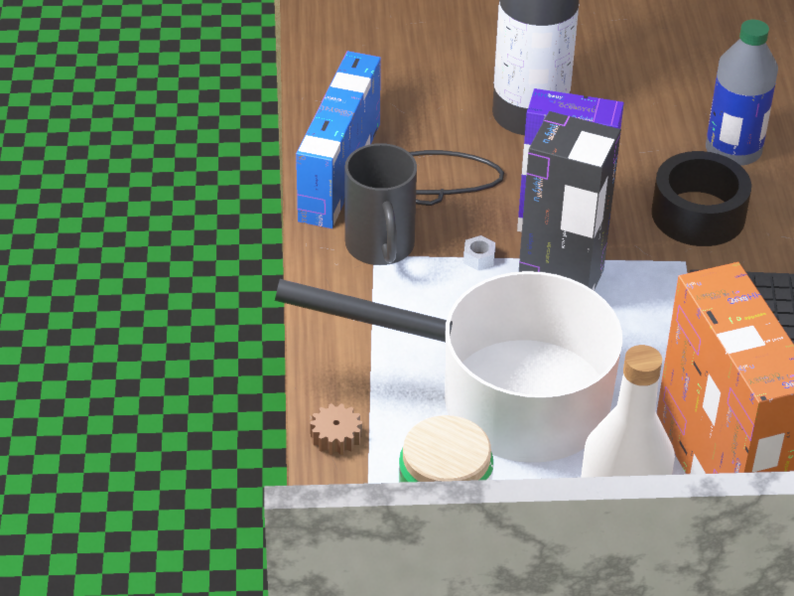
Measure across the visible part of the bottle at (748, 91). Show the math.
Physical size ~ 6.4 cm
Edges: (714, 86), (772, 96)
Size in the image = sqrt((772 - 714)**2 + (96 - 86)**2) = 59 px
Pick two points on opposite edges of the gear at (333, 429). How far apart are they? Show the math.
Physical size ~ 4.9 cm
Edges: (311, 429), (361, 429)
Size in the image = 361 - 311 = 50 px
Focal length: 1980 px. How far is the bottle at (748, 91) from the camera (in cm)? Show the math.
Depth = focal length * physical size / size in the image = 1980 * 6.4 / 59 = 214.8 cm
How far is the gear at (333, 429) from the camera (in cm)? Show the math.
Depth = focal length * physical size / size in the image = 1980 * 4.9 / 50 = 194.0 cm
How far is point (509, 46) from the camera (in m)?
2.189
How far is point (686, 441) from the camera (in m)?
1.880
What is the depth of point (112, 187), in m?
3.536
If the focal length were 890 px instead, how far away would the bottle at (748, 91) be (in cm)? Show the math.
Depth = focal length * physical size / size in the image = 890 * 6.4 / 59 = 96.5 cm
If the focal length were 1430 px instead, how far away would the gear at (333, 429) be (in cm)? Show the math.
Depth = focal length * physical size / size in the image = 1430 * 4.9 / 50 = 140.1 cm
